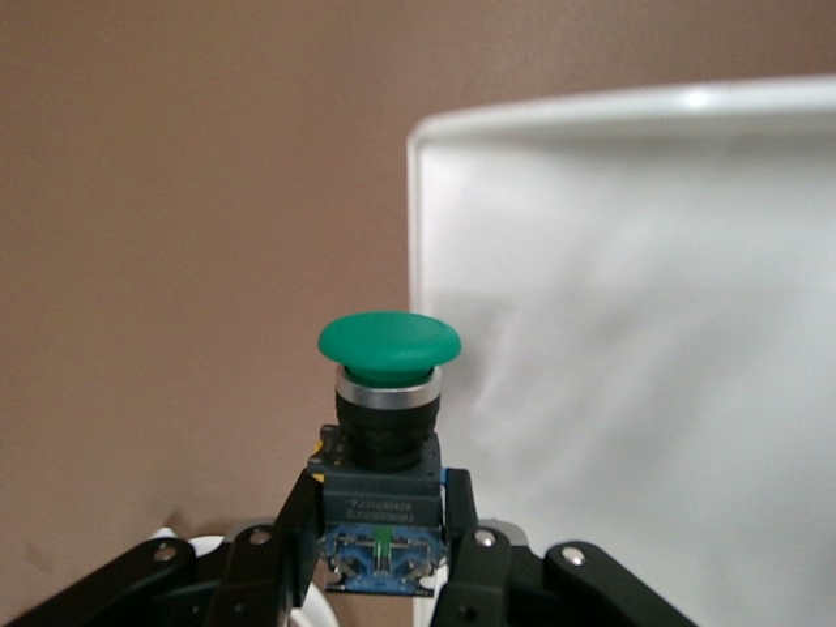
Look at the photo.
| the green cap grip opening | 3.9 centimetres. |
| the green cap distance to camera | 13.4 centimetres. |
